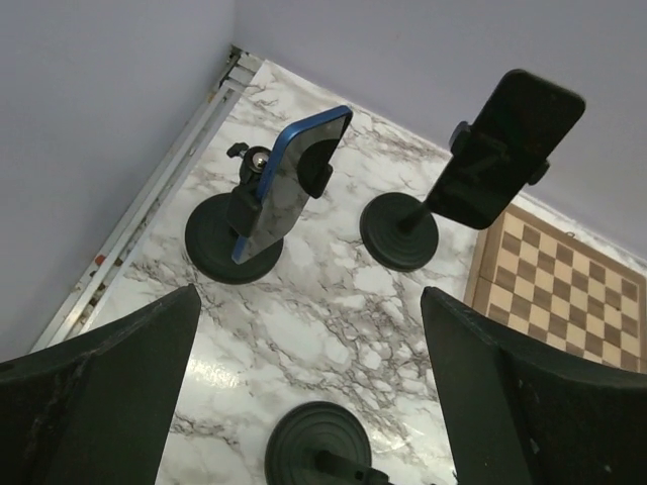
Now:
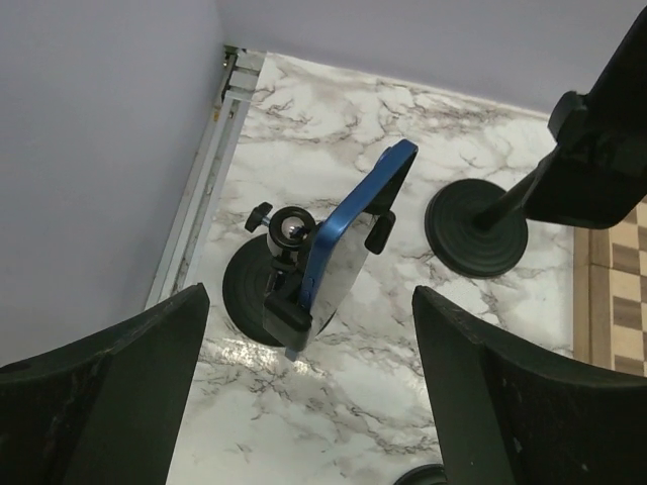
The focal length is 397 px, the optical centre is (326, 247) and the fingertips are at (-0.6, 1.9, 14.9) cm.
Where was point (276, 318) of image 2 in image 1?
[236, 203]
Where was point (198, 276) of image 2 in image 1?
[167, 214]
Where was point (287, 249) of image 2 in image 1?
[254, 173]
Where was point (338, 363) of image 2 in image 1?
[267, 306]
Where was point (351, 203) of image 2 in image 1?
[300, 124]
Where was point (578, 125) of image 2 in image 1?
[464, 142]
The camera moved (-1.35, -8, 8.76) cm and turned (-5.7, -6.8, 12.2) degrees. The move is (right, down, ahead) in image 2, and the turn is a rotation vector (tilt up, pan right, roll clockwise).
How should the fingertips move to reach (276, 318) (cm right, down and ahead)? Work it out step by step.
Match in image 1: (236, 203)
Lens distortion: small
Without the rotation = (236, 203) rotated by (5.7, 6.8, -12.2) degrees = (272, 179)
Shift in y = 179 - 318 = -139 px
Pixels from centre = 179 - 247 = -68 px
Depth = (focal length × move down - pixels from centre × move ahead) / shift = (397 × (-8) - (-68) × 8.76) / (-139) = (-3176 - (-595.68)) / (-139) = -2580.32 / (-139) = 18.6 cm
Right of the camera = (x - centre x) × depth / focal length = (276 - 326) × 18.6 / 397 = -2.3 cm
Down from the camera = (y - centre y) × depth / focal length = (318 - 247) × 18.6 / 397 = 3.3 cm
From the fingertips = (right, down, depth) - fingertips = (-2.3, 3.3, 18.6) - (-0.6, 1.9, 14.9) = (-1.7, 1.4, 3.7) cm
Would the fingertips close on that exact spot? no
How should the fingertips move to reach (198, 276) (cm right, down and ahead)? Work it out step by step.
Match in image 1: (167, 214)
Lens distortion: small
Without the rotation = (167, 214) rotated by (5.7, 6.8, -12.2) degrees = (211, 205)
Shift in y = 205 - 276 = -71 px
Pixels from centre = 205 - 247 = -42 px
Depth = (focal length × move down - pixels from centre × move ahead) / shift = (397 × (-8) - (-42) × 8.76) / (-71) = (-3176 - (-367.92)) / (-71) = -2808.08 / (-71) = 39.6 cm
Right of the camera = (x - centre x) × depth / focal length = (198 - 326) × 39.6 / 397 = -12.8 cm
Down from the camera = (y - centre y) × depth / focal length = (276 - 247) × 39.6 / 397 = 2.9 cm
From the fingertips = (right, down, depth) - fingertips = (-12.8, 2.9, 39.6) - (-0.6, 1.9, 14.9) = (-12.2, 1.0, 24.7) cm
Would the fingertips close on that exact spot? no
